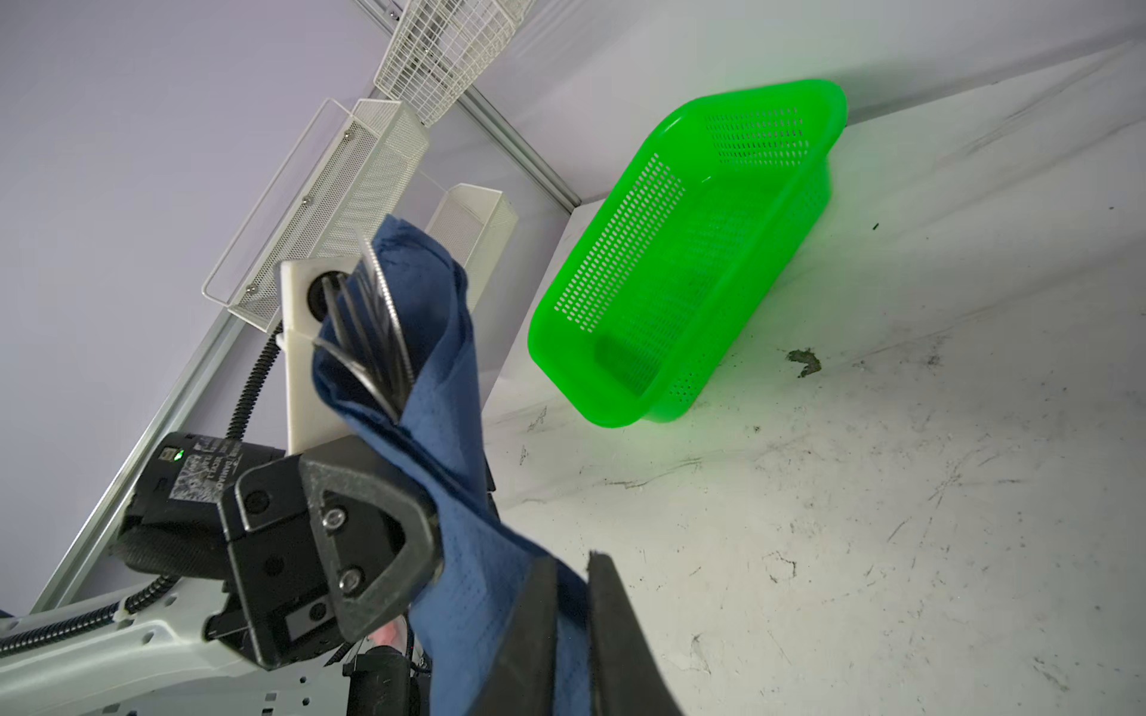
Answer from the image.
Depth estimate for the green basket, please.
54 centimeters
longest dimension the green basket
37 centimeters
